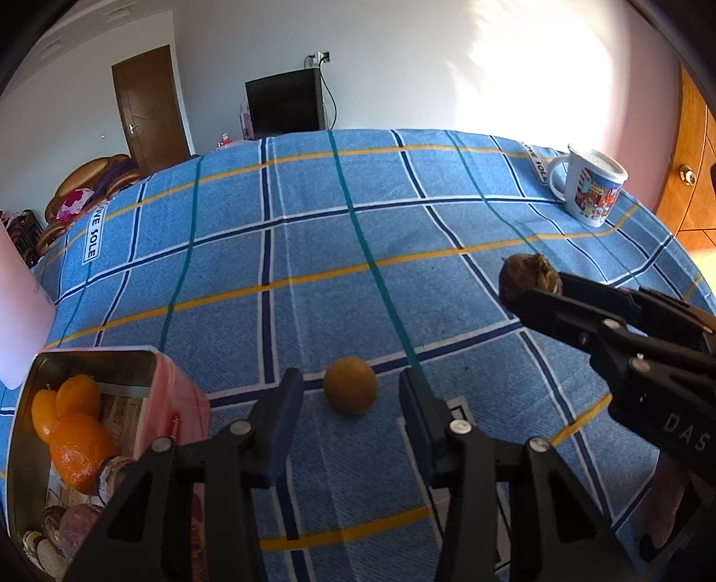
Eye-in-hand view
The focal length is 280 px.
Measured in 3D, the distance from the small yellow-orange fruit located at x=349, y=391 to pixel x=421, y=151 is 28.3 cm.
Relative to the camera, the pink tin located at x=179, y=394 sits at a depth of 10.0 cm.
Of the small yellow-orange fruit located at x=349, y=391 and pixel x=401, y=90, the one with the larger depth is pixel x=401, y=90.
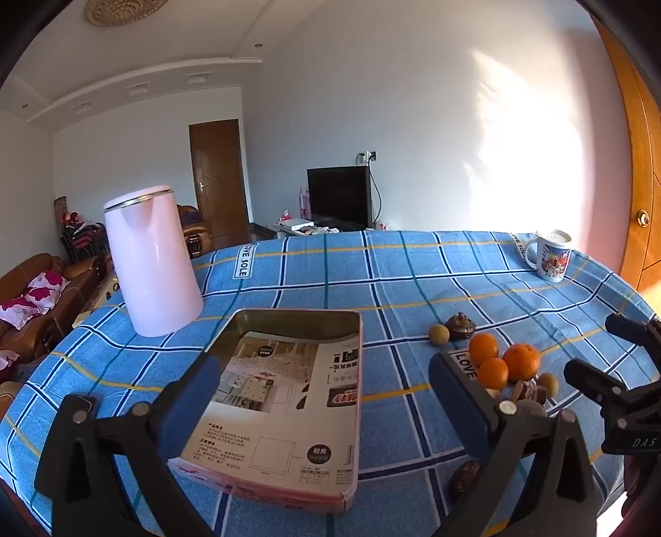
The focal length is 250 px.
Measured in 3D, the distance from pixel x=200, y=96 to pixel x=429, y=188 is 406.4 cm.
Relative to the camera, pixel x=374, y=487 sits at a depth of 13.7 cm.
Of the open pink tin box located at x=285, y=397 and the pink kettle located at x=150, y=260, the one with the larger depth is the pink kettle.
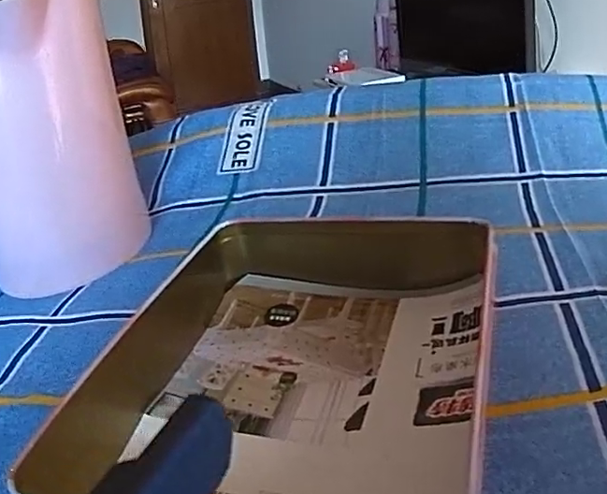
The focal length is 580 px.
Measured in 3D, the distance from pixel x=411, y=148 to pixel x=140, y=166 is 25.4 cm.
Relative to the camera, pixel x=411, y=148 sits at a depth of 45.2 cm.
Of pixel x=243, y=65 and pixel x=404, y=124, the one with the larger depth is pixel x=243, y=65.
